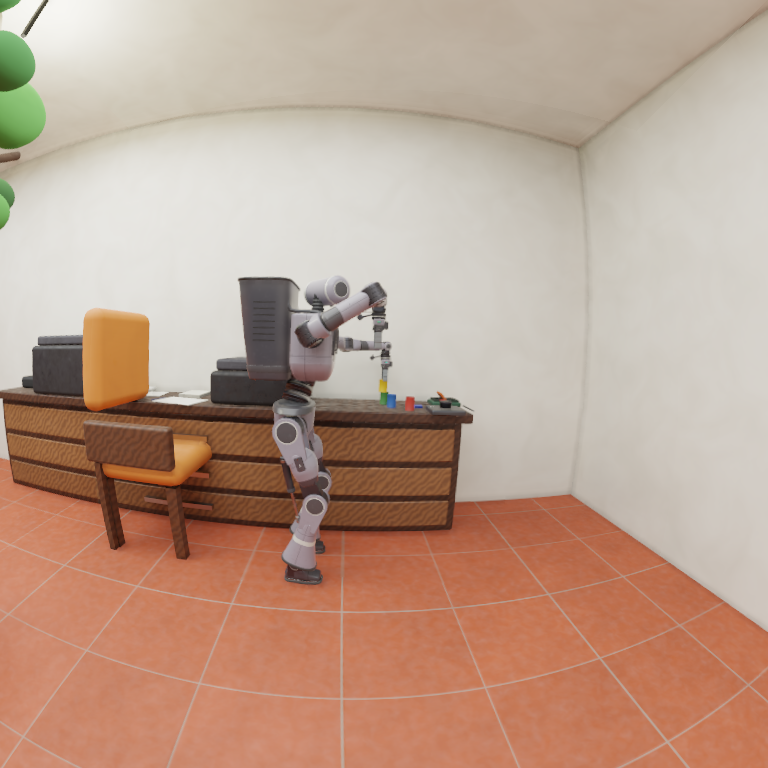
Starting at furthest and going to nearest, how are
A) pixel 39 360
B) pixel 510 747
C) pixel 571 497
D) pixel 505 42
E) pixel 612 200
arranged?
pixel 571 497
pixel 612 200
pixel 39 360
pixel 505 42
pixel 510 747

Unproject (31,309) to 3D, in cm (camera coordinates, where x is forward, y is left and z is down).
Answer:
(226.1, 316.7, -66.9)

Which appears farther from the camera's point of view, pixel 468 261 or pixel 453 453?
pixel 468 261

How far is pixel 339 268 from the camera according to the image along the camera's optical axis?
8.209 ft

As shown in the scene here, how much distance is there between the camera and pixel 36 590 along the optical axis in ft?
3.37

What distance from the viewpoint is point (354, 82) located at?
2.04 meters

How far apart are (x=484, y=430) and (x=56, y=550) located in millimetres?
2968

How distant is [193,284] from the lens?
2.42 meters

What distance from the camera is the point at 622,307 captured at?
7.423 ft

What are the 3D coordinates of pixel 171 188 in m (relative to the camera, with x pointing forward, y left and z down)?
(2.311, 1.650, -1.518)

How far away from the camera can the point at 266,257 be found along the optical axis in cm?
244.7

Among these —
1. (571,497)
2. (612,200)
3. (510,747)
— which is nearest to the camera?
(510,747)

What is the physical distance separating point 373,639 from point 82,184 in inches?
154.24

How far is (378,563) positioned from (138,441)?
54.72 inches

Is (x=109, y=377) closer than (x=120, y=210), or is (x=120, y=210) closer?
(x=109, y=377)

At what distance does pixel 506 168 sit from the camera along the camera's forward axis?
2.52 meters

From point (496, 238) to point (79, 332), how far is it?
3412mm

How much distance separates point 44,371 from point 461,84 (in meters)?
3.56

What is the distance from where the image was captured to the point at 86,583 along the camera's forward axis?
48.37 inches

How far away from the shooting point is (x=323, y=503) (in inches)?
62.00

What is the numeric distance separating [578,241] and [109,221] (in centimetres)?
384.8

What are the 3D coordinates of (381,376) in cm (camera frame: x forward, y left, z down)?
(260.3, 1.7, -5.2)

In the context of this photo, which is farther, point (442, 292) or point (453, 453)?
point (442, 292)
